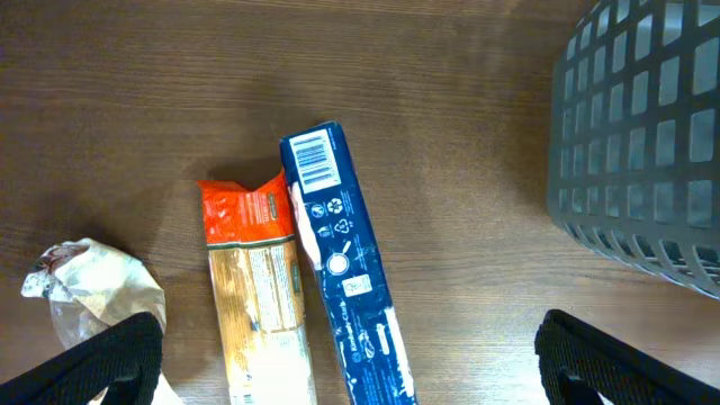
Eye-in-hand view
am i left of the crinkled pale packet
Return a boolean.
False
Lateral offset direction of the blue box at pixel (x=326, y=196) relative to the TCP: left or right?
Left.
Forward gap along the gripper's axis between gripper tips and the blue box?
19.3 cm.
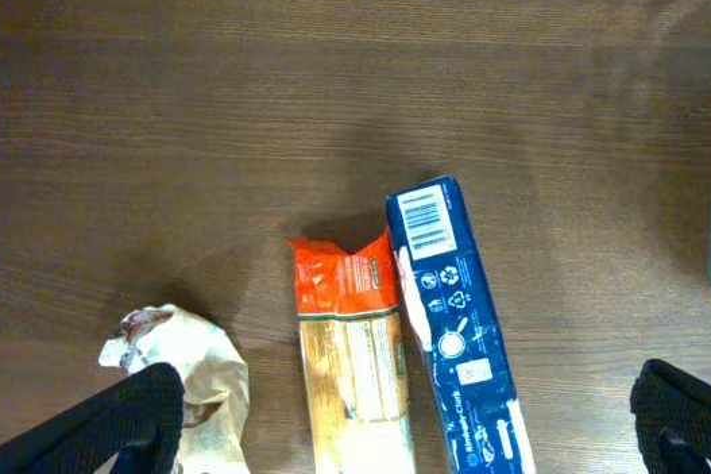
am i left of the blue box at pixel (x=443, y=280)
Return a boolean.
True
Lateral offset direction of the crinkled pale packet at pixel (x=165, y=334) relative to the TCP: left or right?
Left.
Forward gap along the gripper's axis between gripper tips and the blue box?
18.0 cm.
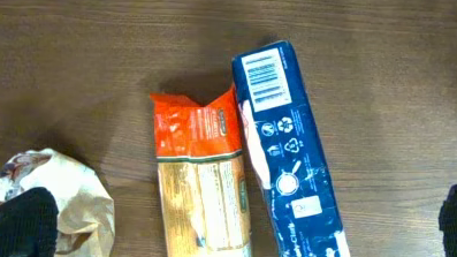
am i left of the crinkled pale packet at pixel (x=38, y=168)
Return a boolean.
False
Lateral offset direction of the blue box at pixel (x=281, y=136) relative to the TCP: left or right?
Right.
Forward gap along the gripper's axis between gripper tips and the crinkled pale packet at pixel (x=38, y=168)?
18.8 cm.
